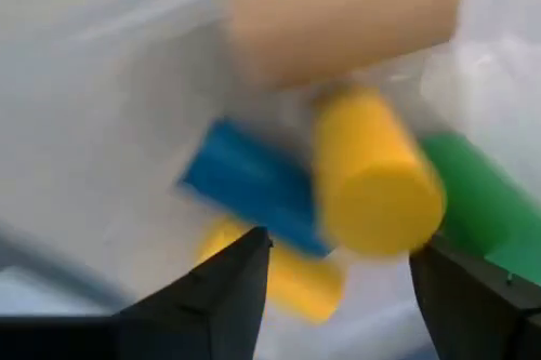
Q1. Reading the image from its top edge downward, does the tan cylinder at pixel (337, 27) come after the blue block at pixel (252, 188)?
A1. No

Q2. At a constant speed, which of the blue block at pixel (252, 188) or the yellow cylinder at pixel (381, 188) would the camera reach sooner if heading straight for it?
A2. The yellow cylinder

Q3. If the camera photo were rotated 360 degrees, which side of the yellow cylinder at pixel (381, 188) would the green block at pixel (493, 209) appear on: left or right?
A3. Right

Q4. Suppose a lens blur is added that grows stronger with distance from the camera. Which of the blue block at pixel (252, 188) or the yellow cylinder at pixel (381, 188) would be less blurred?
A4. The yellow cylinder

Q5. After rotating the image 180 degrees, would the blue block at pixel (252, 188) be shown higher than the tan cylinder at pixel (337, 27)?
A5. Yes

